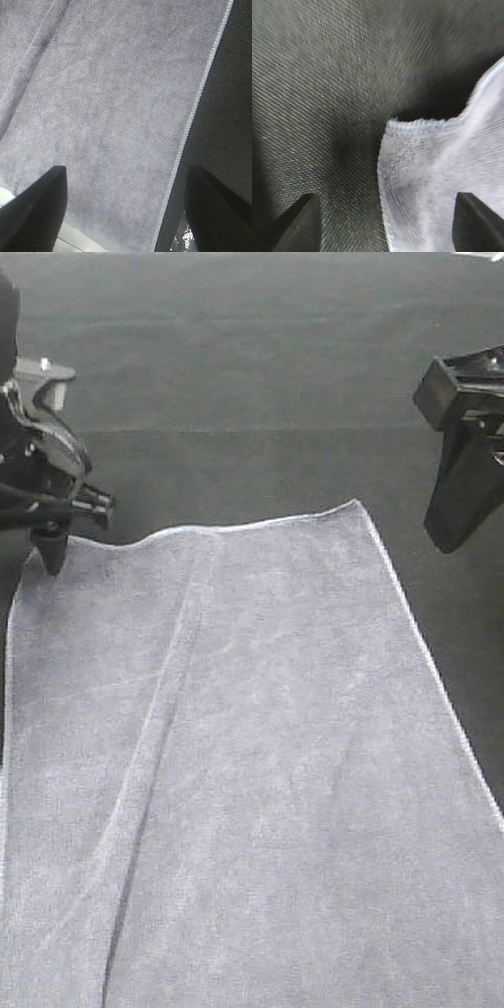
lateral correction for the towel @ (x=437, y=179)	right
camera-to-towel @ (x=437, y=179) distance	15 cm
